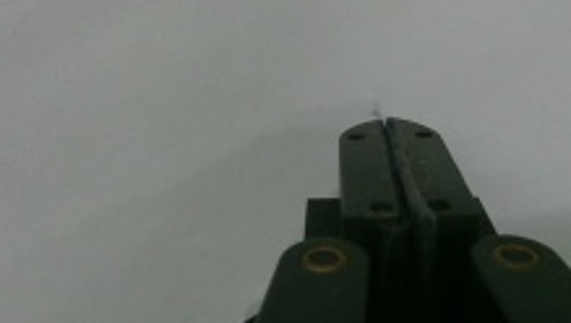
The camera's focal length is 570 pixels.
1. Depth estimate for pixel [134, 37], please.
Approx. 13.1 cm.
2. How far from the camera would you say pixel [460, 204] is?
Approx. 7.6 cm.
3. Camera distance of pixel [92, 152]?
Approx. 12.6 cm.
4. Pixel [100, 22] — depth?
Approx. 13.2 cm.
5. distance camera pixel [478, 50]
Approx. 12.0 cm.
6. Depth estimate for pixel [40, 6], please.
Approx. 13.5 cm.
